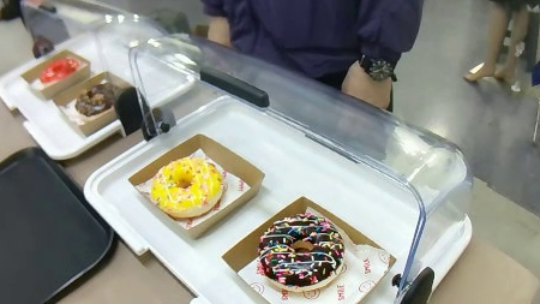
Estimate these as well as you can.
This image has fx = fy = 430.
The estimated width of the yellow donut is 9.2 cm.
The black tray near [18, 237] and the yellow donut near [189, 185] are 26.8 cm apart.
